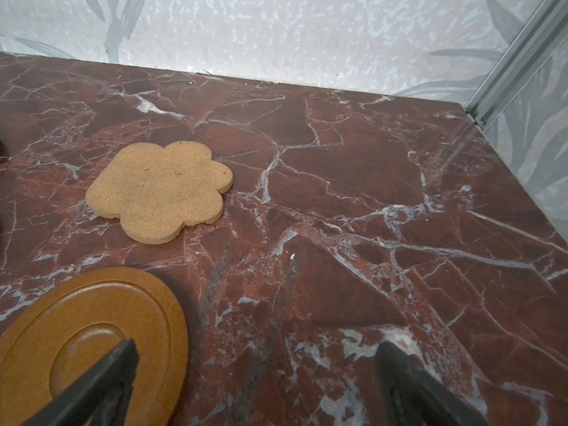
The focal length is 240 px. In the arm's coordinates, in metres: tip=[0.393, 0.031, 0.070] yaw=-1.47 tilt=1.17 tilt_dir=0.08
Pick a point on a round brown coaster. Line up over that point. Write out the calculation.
Round brown coaster: pixel (110, 305)
Where the gripper would land: (244, 378)
Gap right in the picture ~ -0.086 m
Gap up in the picture ~ 0.036 m
Picture right, in the arm's axes = (cos(yaw), sin(yaw)) = (cos(-1.47), sin(-1.47)) = (0.101, -0.995)
Picture up, in the arm's axes = (-sin(yaw), cos(yaw)) = (0.995, 0.101)
Move = gap right * picture right + gap up * picture up = -0.086 * (0.101, -0.995) + 0.036 * (0.995, 0.101) = (0.027, 0.089) m
Target = tip + move = (0.393, 0.031) + (0.027, 0.089) = (0.420, 0.120) m
Distance to move = sqrt(0.027**2 + 0.089**2) = 0.093 m
Lined up before moving (within 0.02 m)? 0.093 >= 0.02, so no
